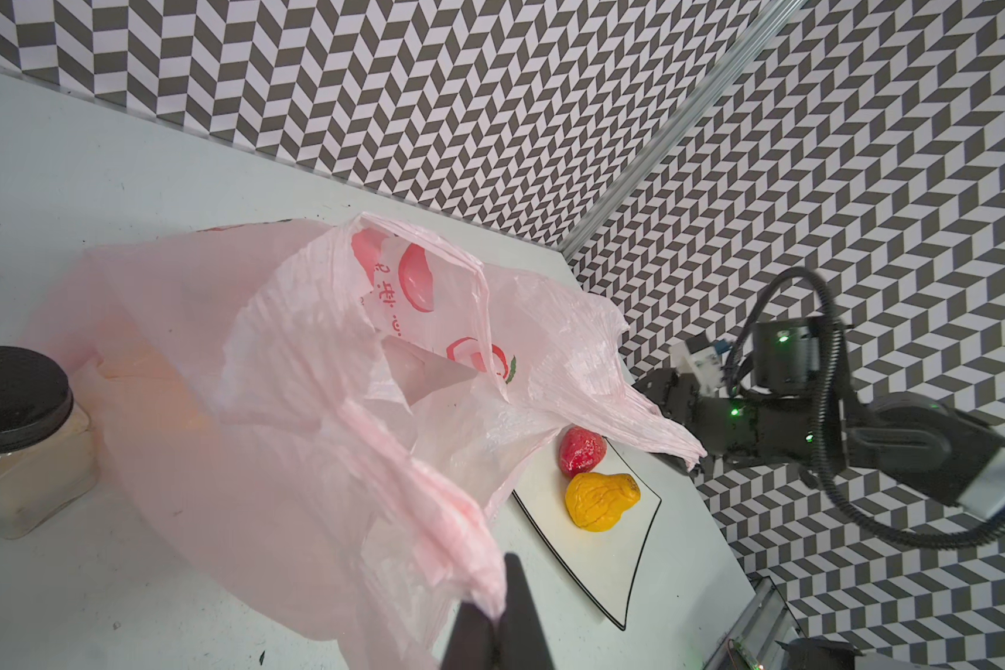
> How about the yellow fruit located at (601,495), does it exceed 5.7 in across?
no
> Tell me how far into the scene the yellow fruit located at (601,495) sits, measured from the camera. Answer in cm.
45.1 cm
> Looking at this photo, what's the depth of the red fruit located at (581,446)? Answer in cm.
50.4 cm
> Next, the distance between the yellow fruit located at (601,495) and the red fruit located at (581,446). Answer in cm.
6.7 cm
